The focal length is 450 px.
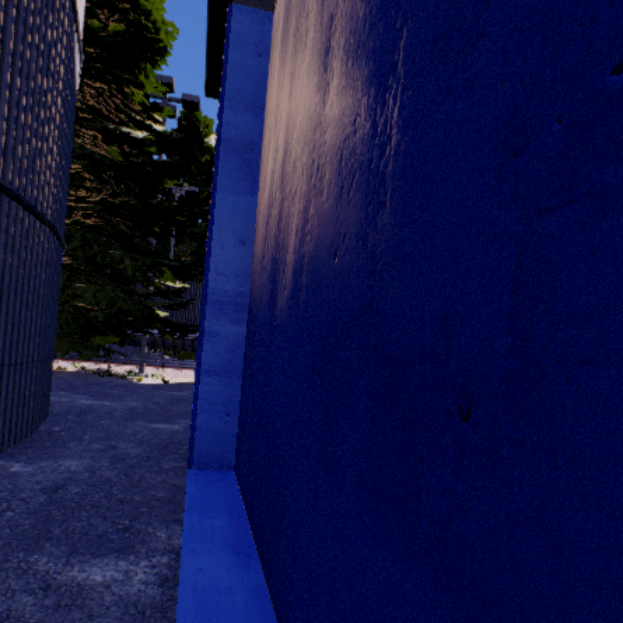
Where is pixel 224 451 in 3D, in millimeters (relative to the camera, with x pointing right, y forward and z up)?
(-956, 4706, -1537)

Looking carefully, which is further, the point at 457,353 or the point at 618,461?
the point at 457,353

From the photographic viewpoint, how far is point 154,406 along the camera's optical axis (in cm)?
889

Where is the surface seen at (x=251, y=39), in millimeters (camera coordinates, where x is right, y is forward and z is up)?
(-679, 5095, 2916)

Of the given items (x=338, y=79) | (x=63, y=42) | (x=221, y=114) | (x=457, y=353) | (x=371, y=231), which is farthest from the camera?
(x=63, y=42)

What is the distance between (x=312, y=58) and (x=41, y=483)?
4.06 metres

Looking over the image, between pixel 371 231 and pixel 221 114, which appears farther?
pixel 221 114

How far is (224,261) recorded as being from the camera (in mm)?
4854

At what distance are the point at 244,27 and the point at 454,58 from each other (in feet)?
15.8

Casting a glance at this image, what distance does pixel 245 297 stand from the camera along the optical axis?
16.0 ft

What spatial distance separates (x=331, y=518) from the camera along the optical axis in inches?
60.1

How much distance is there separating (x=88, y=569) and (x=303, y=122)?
9.82 ft

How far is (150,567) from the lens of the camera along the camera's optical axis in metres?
2.59

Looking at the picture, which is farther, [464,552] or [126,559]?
[126,559]

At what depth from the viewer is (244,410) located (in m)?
4.32

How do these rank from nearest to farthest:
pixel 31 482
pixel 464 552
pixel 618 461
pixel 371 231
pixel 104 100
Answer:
pixel 618 461 < pixel 464 552 < pixel 371 231 < pixel 31 482 < pixel 104 100

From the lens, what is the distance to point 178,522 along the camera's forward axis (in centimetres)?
330

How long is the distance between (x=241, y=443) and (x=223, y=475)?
536mm

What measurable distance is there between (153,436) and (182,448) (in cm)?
82

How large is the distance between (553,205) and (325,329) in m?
1.20

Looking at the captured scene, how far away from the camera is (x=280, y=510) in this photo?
2.31m

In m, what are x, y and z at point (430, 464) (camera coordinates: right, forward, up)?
(0.25, 0.96, -0.33)

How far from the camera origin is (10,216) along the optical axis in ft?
15.0
